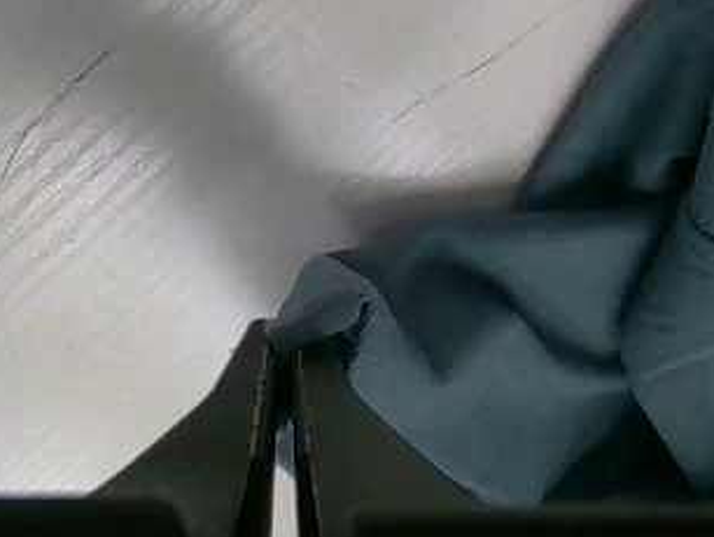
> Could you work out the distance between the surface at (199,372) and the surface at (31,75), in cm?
Roughly 8.0 centimetres
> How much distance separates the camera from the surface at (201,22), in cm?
Roughly 15.1 centimetres
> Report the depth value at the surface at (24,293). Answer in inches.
Roughly 6.7 inches
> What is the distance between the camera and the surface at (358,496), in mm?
Roughly 80 millimetres
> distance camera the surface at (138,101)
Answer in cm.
Roughly 15.5 centimetres
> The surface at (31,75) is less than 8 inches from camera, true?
Yes
